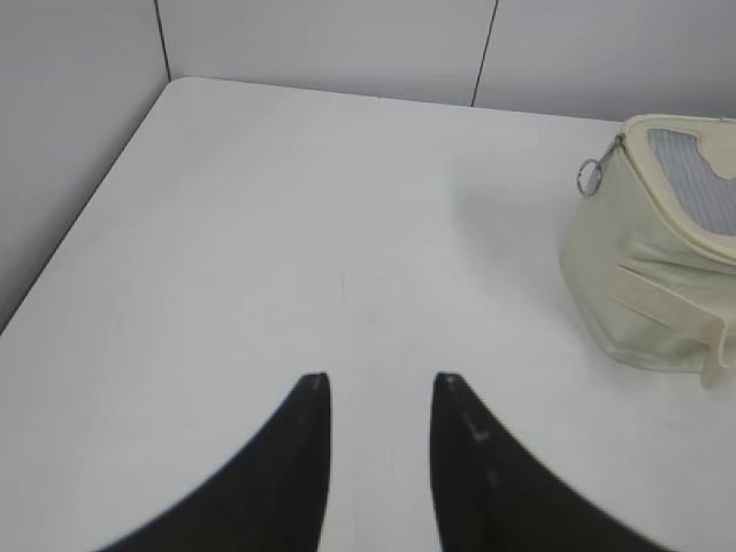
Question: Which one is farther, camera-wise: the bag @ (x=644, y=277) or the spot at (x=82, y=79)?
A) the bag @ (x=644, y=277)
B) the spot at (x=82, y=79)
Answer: B

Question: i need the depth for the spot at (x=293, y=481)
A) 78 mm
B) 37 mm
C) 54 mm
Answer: A

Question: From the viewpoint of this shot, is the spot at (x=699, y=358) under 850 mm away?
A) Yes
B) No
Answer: A

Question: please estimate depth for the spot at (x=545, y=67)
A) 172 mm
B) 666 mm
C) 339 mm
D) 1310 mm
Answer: B

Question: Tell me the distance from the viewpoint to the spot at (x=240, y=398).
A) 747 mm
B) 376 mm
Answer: B

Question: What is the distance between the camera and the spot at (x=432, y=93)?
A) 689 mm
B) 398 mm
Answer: A

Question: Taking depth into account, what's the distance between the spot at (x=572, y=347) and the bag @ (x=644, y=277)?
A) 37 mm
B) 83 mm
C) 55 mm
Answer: B

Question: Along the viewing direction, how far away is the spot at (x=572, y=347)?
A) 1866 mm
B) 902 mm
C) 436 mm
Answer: C

